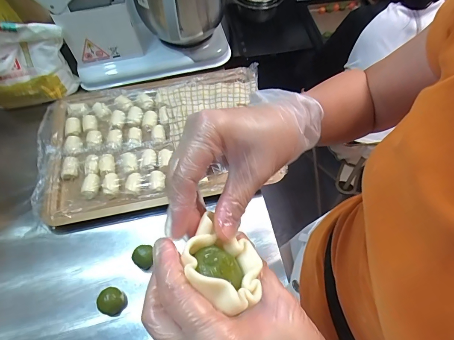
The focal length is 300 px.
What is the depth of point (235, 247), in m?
0.163
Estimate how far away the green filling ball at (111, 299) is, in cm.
49.2
